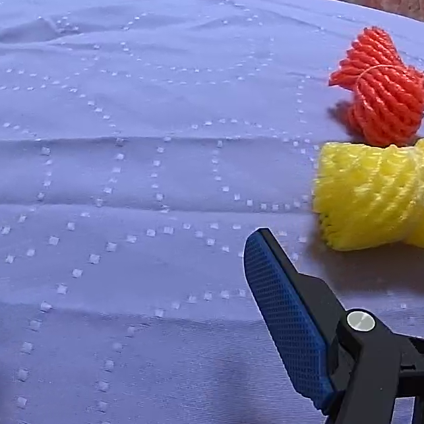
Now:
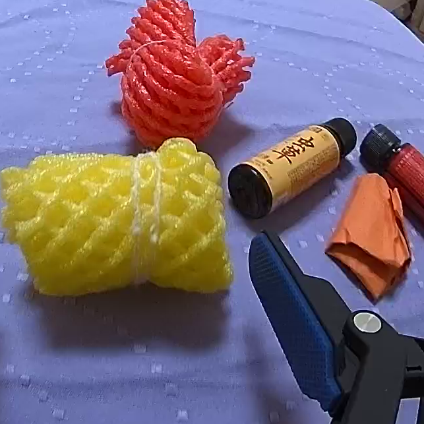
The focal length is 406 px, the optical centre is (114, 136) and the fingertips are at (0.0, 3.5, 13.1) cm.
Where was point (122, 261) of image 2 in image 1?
[406, 218]
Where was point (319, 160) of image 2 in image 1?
out of view
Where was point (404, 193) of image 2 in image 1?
out of view
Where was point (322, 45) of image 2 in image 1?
out of view
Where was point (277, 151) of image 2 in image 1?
out of view
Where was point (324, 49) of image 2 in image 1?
out of view
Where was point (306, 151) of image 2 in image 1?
out of view
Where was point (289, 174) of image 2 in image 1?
out of view
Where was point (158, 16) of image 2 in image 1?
[378, 43]
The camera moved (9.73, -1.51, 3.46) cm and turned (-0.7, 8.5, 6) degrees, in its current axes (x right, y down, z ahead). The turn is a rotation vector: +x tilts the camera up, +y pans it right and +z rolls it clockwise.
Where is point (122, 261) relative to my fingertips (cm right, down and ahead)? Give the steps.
Same point in image 1: (406, 218)
Lens distortion: too large to triangulate
Depth by eye ≈ 11.1 cm
Right of the camera = (x - centre x) × depth / focal length = (122 - 114) × 11.1 / 406 = 0.2 cm
Down from the camera = (y - centre y) × depth / focal length = (261 - 136) × 11.1 / 406 = 3.4 cm
Offset = (right, down, depth) - fingertips = (0.2, 3.4, 11.1) - (0.0, 3.5, 13.1) = (0.2, -0.1, -2.0) cm
Is that point where the fingertips would close? yes
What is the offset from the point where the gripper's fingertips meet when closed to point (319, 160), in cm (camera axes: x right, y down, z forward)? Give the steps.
Same point in image 1: out of view, so can't triangulate
Depth by eye ≈ 15.7 cm
Right of the camera ≈ 8.7 cm
Down from the camera ≈ 1.0 cm
Offset = (right, down, depth) - fingertips = (8.7, 1.0, 15.7) - (0.0, 3.5, 13.1) = (8.7, -2.5, 2.6) cm
Is that point where the fingertips would close? no
